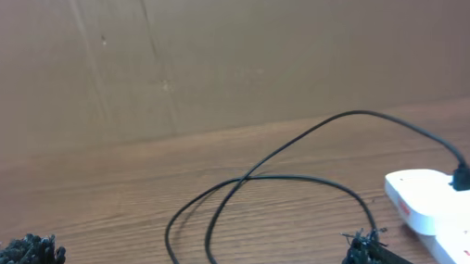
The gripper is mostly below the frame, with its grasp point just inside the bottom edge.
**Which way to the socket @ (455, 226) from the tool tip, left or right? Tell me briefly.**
Right, no doubt.

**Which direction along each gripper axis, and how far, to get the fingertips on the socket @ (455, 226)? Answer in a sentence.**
Move 8.7 in right, 4.1 in down and 5.4 in forward.

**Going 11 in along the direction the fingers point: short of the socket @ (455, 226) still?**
no

